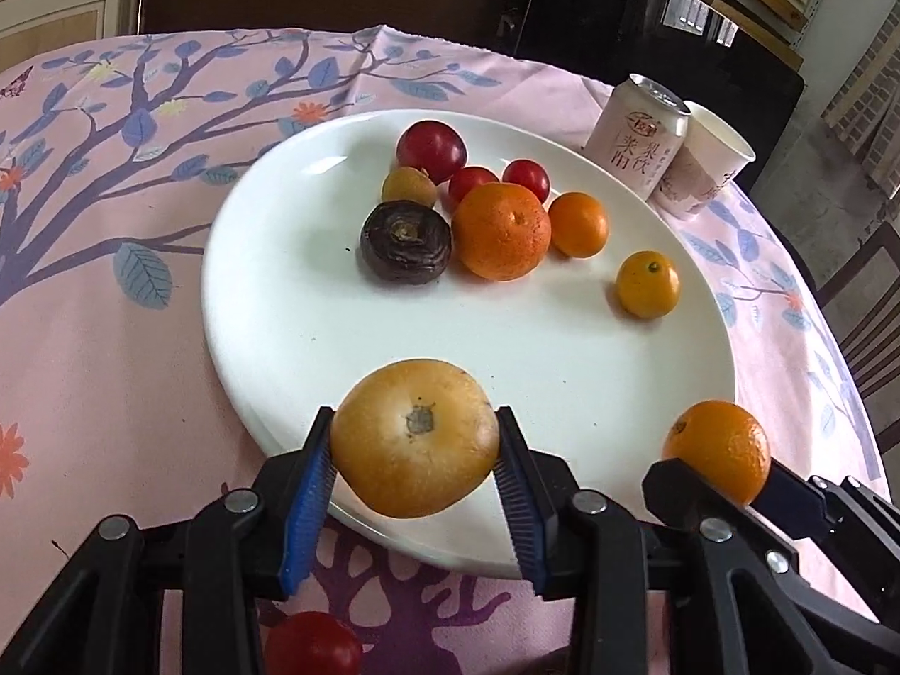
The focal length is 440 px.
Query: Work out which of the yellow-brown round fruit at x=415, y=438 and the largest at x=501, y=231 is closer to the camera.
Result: the yellow-brown round fruit
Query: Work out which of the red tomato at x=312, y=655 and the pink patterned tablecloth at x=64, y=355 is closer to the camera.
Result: the red tomato
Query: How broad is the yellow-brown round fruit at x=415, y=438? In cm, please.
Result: ~4.1 centimetres
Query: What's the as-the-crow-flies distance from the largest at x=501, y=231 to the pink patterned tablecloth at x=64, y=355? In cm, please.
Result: ~20.2 centimetres
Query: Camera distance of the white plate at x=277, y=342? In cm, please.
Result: ~16.3 centimetres
